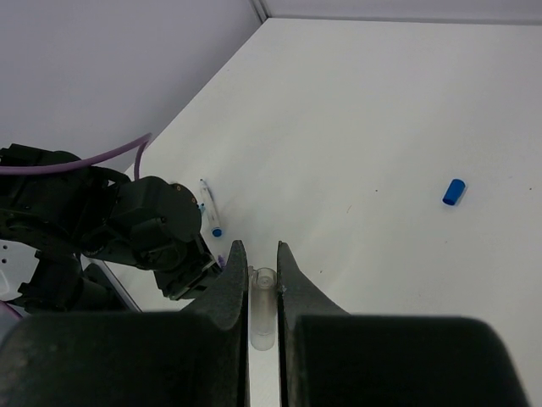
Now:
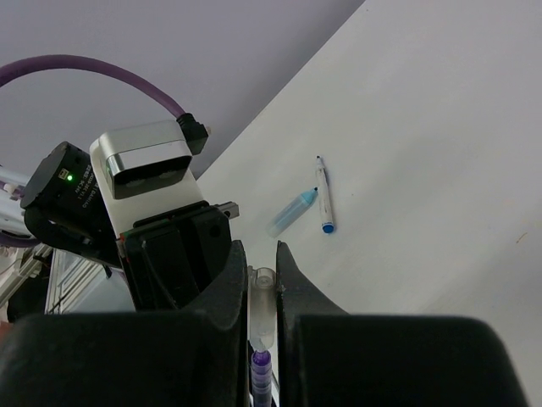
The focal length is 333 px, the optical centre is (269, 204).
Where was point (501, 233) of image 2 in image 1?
[337, 209]
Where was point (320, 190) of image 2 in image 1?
[206, 204]
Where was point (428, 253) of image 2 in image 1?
[294, 232]
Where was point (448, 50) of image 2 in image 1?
[289, 96]
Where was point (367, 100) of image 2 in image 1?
[236, 133]
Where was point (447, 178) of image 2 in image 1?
[300, 180]
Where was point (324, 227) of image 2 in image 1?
[214, 231]
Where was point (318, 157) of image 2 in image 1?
[201, 180]
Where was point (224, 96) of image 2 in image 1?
[106, 137]
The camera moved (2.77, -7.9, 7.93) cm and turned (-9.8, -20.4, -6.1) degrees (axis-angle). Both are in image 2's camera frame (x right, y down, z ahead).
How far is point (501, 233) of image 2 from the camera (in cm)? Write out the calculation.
Same point in image 1: (337, 209)
Lens distortion: small
Corrected for the turn = (337, 209) rotated by (9.8, 20.4, 6.1) degrees = (481, 163)
Disparity in y = 163 − 233 = -70 px
Pixels from centre = 163 − 204 = -41 px
Depth = (focal length × move down − pixels from centre × move ahead) ÷ disparity = (333 × (-7.9) − (-41) × 7.93) ÷ (-70) = (-2630.7 − (-325.13)) ÷ (-70) = -2305.57 ÷ (-70) = 32.9 cm
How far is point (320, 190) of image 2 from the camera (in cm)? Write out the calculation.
Same point in image 1: (206, 204)
Lens distortion: small
Corrected for the turn = (206, 204) rotated by (9.8, 20.4, 6.1) degrees = (329, 146)
Disparity in y = 146 − 190 = -44 px
Pixels from centre = 146 − 204 = -58 px
Depth = (focal length × move down − pixels from centre × move ahead) ÷ disparity = (333 × (-7.9) − (-58) × 7.93) ÷ (-44) = (-2630.7 − (-459.94)) ÷ (-44) = -2170.76 ÷ (-44) = 49.3 cm
